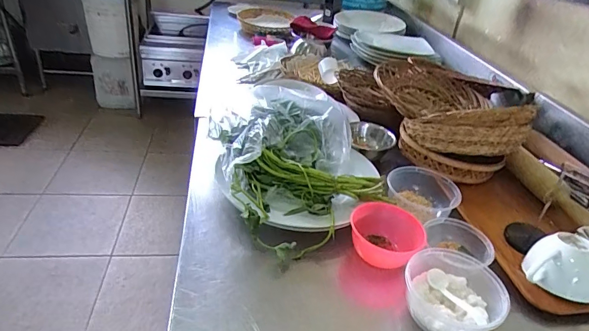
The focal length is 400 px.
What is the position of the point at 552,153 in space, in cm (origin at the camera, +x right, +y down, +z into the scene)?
(51.2, -2.4, 80.1)

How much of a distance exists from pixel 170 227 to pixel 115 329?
48.7 cm

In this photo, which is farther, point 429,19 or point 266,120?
point 429,19

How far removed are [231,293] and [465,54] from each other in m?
1.11

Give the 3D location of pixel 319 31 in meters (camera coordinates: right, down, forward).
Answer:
(0.087, -0.466, 1.405)

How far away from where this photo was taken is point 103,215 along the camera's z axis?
72.19 inches

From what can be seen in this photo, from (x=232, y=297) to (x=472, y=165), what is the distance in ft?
1.58

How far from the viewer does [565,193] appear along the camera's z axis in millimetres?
680

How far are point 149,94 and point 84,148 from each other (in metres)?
0.50

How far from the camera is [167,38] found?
237.3cm

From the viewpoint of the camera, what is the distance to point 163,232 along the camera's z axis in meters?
1.75

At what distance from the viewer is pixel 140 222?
5.960 feet

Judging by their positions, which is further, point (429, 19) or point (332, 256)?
point (429, 19)

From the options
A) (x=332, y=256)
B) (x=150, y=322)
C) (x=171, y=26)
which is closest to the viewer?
(x=332, y=256)

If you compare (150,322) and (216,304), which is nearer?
(216,304)

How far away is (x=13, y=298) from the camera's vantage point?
4.717 feet

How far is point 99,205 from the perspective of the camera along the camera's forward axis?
1.88 m

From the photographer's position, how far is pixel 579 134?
33.46 inches

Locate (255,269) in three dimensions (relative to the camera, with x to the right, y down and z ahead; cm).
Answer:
(-5.2, 14.1, 54.6)

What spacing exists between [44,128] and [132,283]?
4.923ft

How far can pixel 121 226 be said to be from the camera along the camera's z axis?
5.902ft

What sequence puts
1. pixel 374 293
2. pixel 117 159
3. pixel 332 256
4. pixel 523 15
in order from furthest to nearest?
pixel 117 159 → pixel 523 15 → pixel 332 256 → pixel 374 293

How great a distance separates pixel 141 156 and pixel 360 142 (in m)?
1.85
